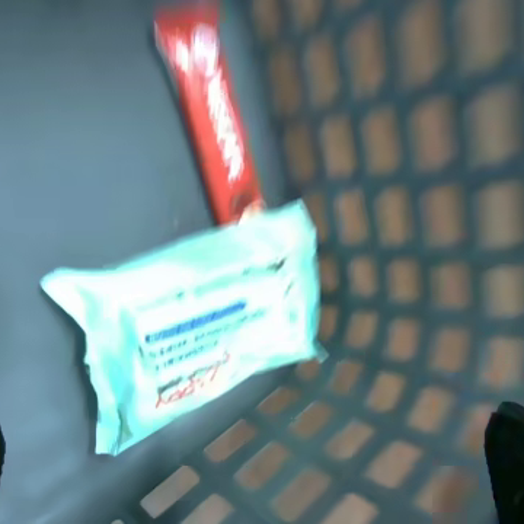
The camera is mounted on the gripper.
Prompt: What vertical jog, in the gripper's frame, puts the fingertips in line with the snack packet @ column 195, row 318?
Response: 4.4 centimeters down

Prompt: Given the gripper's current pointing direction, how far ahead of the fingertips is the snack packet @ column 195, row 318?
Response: 11.1 centimeters

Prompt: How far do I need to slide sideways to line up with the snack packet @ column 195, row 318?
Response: 2.3 centimeters to the left

